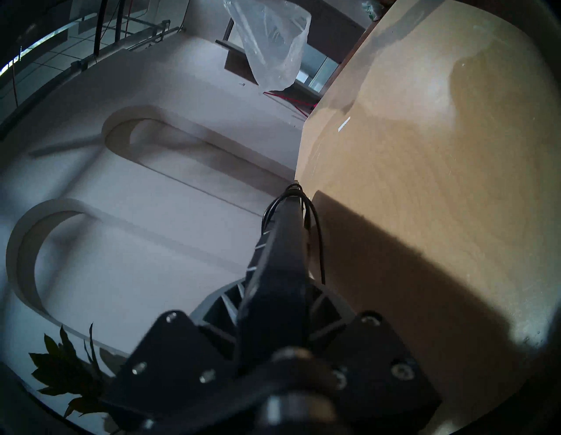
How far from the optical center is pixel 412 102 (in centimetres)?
29.5

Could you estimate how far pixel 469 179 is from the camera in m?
0.18

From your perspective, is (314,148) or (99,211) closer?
(314,148)

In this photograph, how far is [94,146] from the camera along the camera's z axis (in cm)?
152.2

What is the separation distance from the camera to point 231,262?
64.25 inches

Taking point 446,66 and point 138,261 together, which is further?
point 138,261

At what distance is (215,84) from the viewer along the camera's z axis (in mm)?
2958

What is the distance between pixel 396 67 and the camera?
36.9 cm

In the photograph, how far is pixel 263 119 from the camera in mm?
2727

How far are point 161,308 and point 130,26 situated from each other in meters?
5.71

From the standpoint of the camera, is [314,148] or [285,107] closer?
[314,148]

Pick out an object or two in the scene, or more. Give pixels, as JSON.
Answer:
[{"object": "thin black cable", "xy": [320, 232]}]

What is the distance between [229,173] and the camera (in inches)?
89.64

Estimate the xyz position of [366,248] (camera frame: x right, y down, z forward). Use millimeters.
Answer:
(118, 42, 272)

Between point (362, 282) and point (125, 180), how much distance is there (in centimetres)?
184.0

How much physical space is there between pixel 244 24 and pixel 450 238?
0.59 metres

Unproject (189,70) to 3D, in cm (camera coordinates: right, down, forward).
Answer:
(-127.5, -213.6, 286.0)

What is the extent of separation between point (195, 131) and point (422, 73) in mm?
2348
